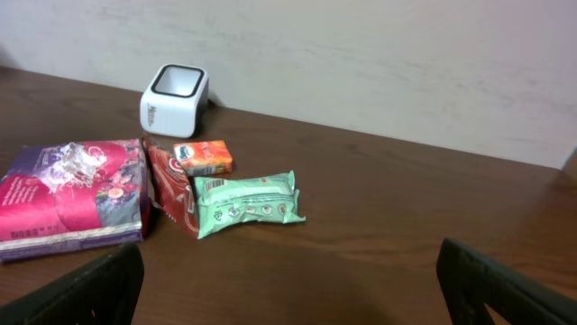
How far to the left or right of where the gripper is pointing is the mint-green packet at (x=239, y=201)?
left by 52 millimetres
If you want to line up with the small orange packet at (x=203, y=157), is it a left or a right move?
left
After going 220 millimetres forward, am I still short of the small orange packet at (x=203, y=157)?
yes
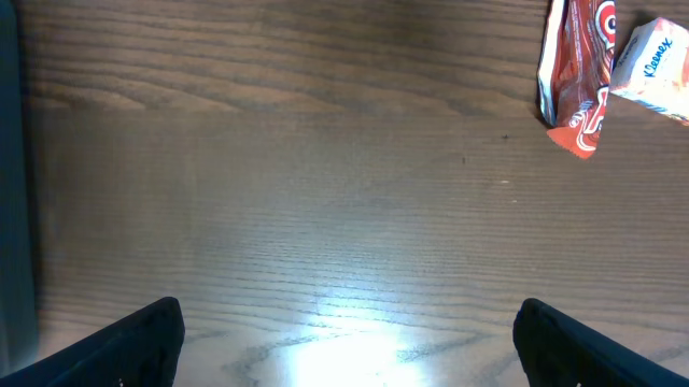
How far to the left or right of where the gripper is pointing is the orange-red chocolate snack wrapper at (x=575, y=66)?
right by 178 millimetres
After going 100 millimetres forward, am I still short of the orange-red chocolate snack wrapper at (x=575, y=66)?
yes
